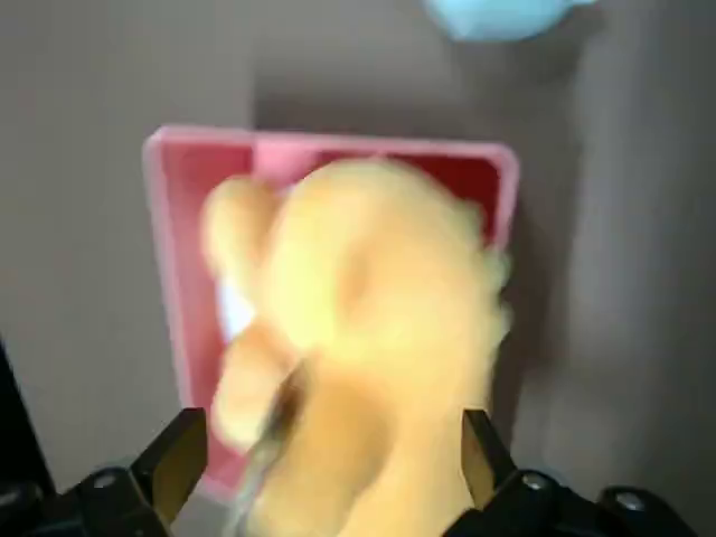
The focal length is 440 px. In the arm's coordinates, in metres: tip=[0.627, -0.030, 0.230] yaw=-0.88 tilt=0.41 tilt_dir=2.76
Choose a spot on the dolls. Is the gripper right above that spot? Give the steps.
Dolls: pixel (369, 291)
Going straight down, the gripper lands at: (385, 348)
Gap right in the image ≈ -0.012 m
Gap up in the image ≈ 0.023 m
Image right, in the arm's axes = (cos(yaw), sin(yaw)) = (cos(-0.88), sin(-0.88)) = (0.637, -0.771)
Image up, in the arm's axes = (-sin(yaw), cos(yaw)) = (0.771, 0.637)
Move = gap right · image right + gap up · image up = -0.012 · (0.637, -0.771) + 0.023 · (0.771, 0.637) = (0.010, 0.024) m
New position = tip + move = (0.627, -0.030) + (0.010, 0.024) = (0.637, -0.006) m
Distance to move = √(0.010² + 0.024²) = 0.026 m
Lined up (within 0.02 m)? 0.026 ≥ 0.02, so no
